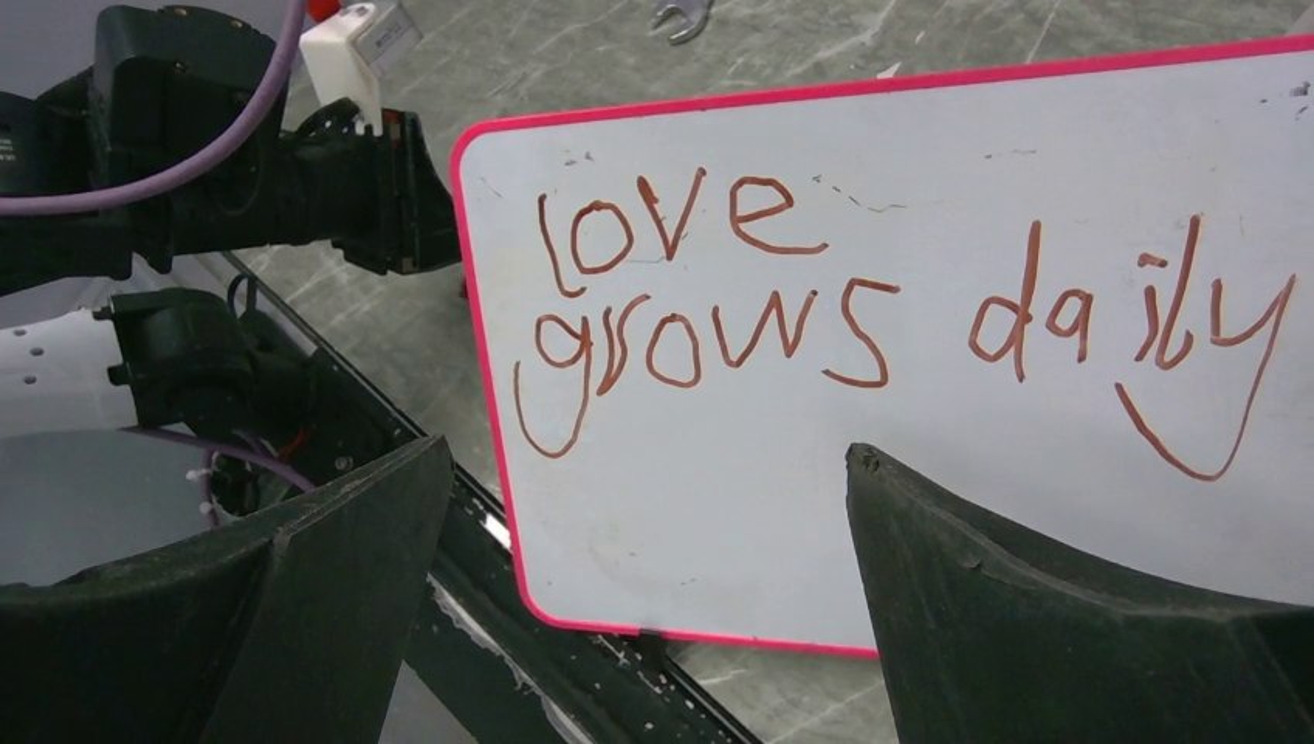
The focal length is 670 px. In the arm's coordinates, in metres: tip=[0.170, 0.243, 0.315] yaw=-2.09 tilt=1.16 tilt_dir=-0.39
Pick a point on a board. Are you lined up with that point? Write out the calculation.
Board: at (964, 270)
Where the gripper would land, going straight down: (783, 514)
Error right in the image: about 0.095 m
Error up in the image: about 0.102 m
Image right, in the arm's axes = (cos(yaw), sin(yaw)) = (cos(-2.09), sin(-2.09)) = (-0.496, -0.868)
Image up, in the arm's axes = (-sin(yaw), cos(yaw)) = (0.868, -0.496)
Move = error right * image right + error up * image up = 0.095 * (-0.496, -0.868) + 0.102 * (0.868, -0.496) = (0.041, -0.133) m
Goal = tip + move = (0.170, 0.243) + (0.041, -0.133) = (0.211, 0.110) m
Distance to move = sqrt(0.041^2 + (-0.133)^2) = 0.139 m
Lined up (within 0.02 m)? 0.139 >= 0.02, so no
